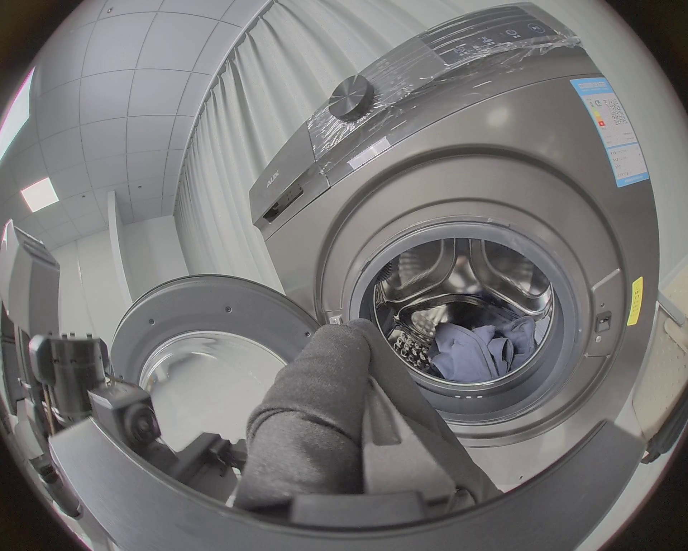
(1) What's the camera-distance offset of the spot at pixel (229, 162) beyond the spot at pixel (428, 225)? Give it in millimeters. Number only.
Solution: 1083
(2) Could you work out the distance between the spot at pixel (418, 163) and the spot at pixel (428, 225)? Give it in millimeters. Number only.
Solution: 69
(3) How much more distant from the viewpoint is the spot at pixel (197, 240) than the spot at pixel (491, 283)? Give it in millimeters. Number only.
Solution: 1840
(4) The spot at pixel (402, 116) is how far from the camera? Give it in millimeters. Number only.
Solution: 156
(5) Let me check the distance from the spot at pixel (229, 251) to the spot at pixel (229, 162). Give it in millimeters. Number only.
Solution: 819
(6) What is the distance between the camera and the spot at pixel (229, 251)? Give it in millimeters. Number only.
Solution: 1642
(7) How far does the spot at pixel (418, 163) lie from the point of view of this shot? Give it in millimeters. Number only.
Solution: 174
(8) How far is the spot at pixel (402, 116) away from the spot at pixel (491, 283)? Give it in millimeters. Number only.
Solution: 434
